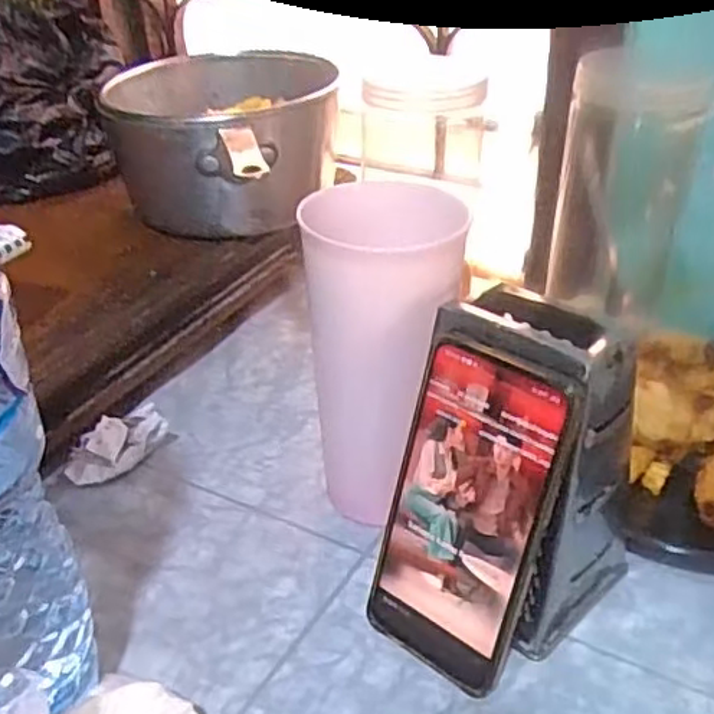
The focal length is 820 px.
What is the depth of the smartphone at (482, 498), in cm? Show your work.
Edge pixels: (522, 365), (428, 665)
Real size across the line of sight ≈ 15.3 cm
Apparent size = √((522 - 428)² + (665 - 365)²) = 314 px
Distance from the camera = focal length · real size / apparent size = 820 · 15.3 / 314 = 40.0 cm
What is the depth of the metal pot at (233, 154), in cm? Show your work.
Edge pixels: (101, 121), (336, 121)
Real size across the line of sight ≈ 19.0 cm
Apparent size = 336 - 101 = 235 px
Distance from the camera = focal length · real size / apparent size = 820 · 19.0 / 235 = 66.3 cm
